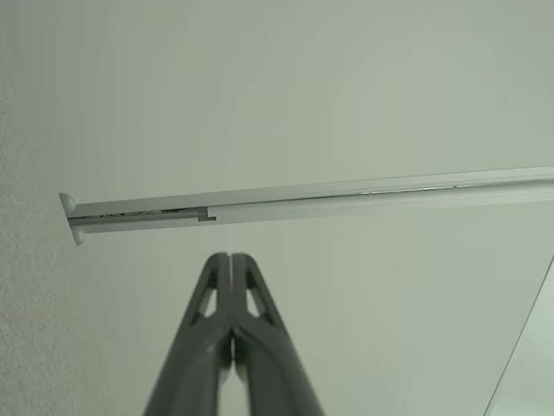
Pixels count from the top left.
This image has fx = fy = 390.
What's the range from the camera to the surface at <231, 72>, in mm? Estimated at 651 millimetres.
What's the z-distance of the surface at <75, 308> from the camera, in mm? That's 345 millimetres.
Depth reading at the surface at <22, 360>, in mm? Maybe 242 millimetres.
Depth estimate for the surface at <373, 393>, please. (in mm) It's roughly 1043 millimetres from the lens.
What distance separates the surface at <68, 345> from the surface at <231, 72>, in mm? Approximately 488 millimetres.
